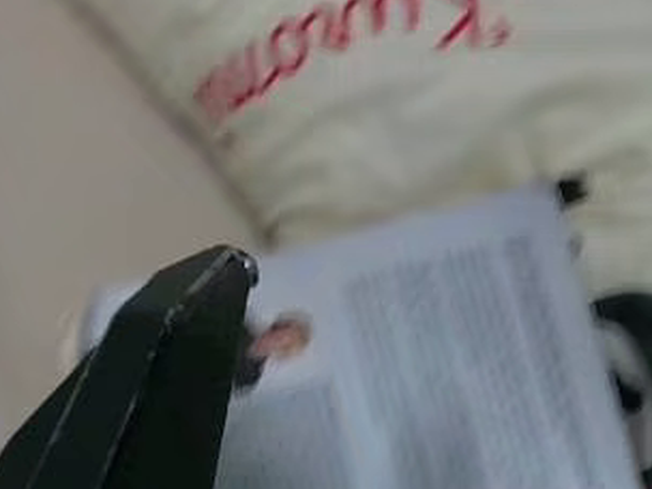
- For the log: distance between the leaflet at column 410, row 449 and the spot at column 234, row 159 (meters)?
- I'd say 0.144 meters.
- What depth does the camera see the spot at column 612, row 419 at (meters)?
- Maybe 0.311 meters.
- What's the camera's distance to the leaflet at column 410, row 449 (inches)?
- Close to 13.0 inches.
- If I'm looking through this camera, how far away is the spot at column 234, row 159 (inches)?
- 15.2 inches.
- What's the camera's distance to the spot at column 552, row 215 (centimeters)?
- The spot at column 552, row 215 sits about 32.5 centimeters away.
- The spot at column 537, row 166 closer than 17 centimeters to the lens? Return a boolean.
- false
